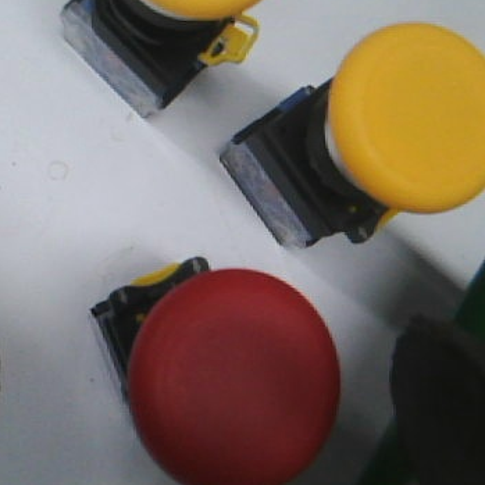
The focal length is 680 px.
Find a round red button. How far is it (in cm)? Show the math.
Pixel: (232, 363)
Endpoints: (129, 383), (338, 383)
Apparent size = 338 - 129 = 209 px
Real size ~ 3.7 cm
Depth = focal length * real size / apparent size = 680 * 3.7 / 209 = 12.0 cm
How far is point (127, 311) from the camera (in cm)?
15.3
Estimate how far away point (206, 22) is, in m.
0.15
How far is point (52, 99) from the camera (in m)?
0.19
